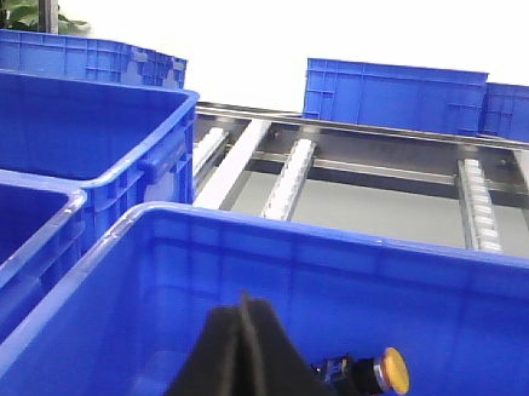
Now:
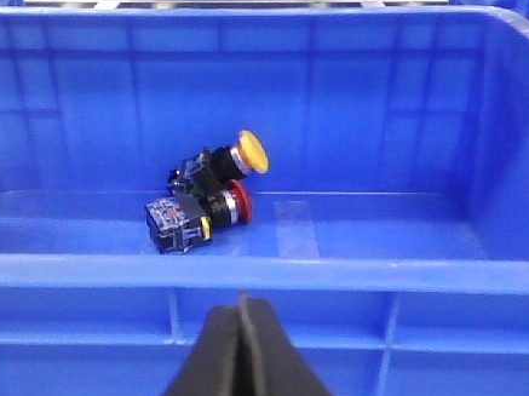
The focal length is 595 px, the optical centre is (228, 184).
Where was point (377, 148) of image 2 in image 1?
[523, 386]
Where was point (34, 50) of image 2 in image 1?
[209, 245]
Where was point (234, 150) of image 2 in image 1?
[377, 366]
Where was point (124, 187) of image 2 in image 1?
hidden
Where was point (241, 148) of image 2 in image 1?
[384, 367]
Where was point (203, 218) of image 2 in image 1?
out of view
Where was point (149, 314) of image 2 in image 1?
out of view
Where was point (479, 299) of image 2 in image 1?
out of view
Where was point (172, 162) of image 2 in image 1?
[314, 358]
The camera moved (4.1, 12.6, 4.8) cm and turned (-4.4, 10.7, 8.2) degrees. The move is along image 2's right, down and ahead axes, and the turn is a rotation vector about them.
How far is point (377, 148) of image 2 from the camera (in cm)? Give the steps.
In image 1: (523, 386)
Lens distortion: small
Corrected for the turn = (523, 386) rotated by (4.4, -10.7, -8.2) degrees = (411, 291)
Shift in y = 291 - 148 = 143 px
Pixels from centre = 291 - 184 = 107 px
Depth = (focal length × move down - pixels from centre × move ahead) / shift = (595 × 12.6 - 107 × 4.8) / 143 = (7497 - 513.6) / 143 = 6983.4 / 143 = 48.8 cm
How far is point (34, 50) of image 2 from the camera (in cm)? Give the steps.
In image 1: (209, 245)
Lens distortion: small
Corrected for the turn = (209, 245) rotated by (4.4, -10.7, -8.2) degrees = (102, 210)
Shift in y = 210 - 50 = 160 px
Pixels from centre = 210 - 184 = 26 px
Depth = (focal length × move down - pixels from centre × move ahead) / shift = (595 × 12.6 - 26 × 4.8) / 160 = (7497 - 124.8) / 160 = 7372.2 / 160 = 46.1 cm
